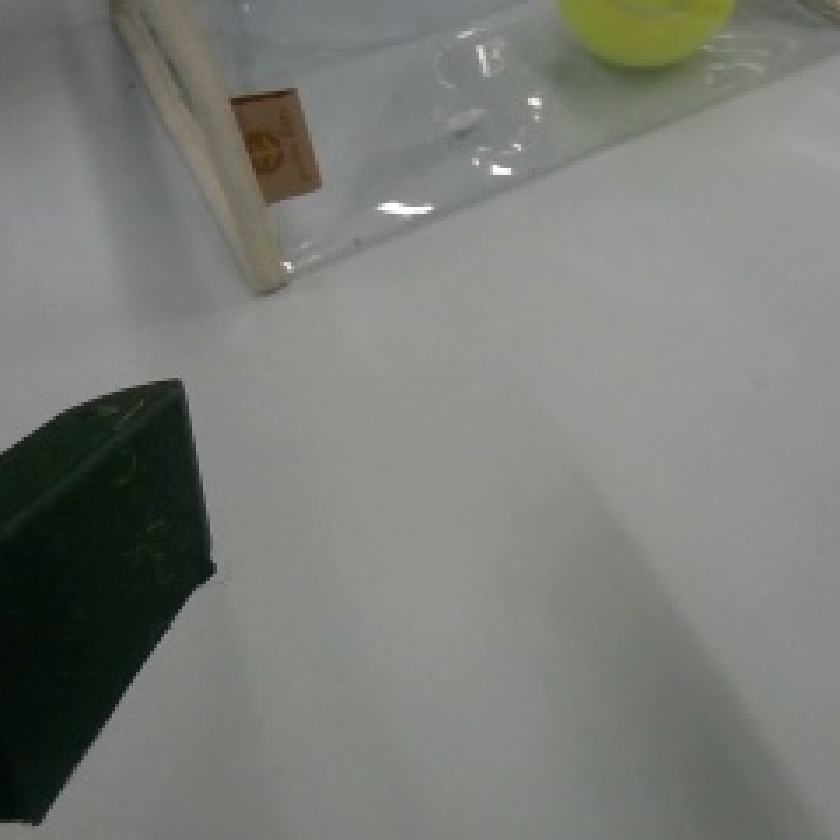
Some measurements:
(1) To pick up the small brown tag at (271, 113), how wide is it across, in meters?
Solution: 0.016 meters.
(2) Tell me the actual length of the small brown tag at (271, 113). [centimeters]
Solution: 2.8 centimeters.
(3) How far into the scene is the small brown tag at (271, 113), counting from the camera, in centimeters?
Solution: 19.8 centimeters.
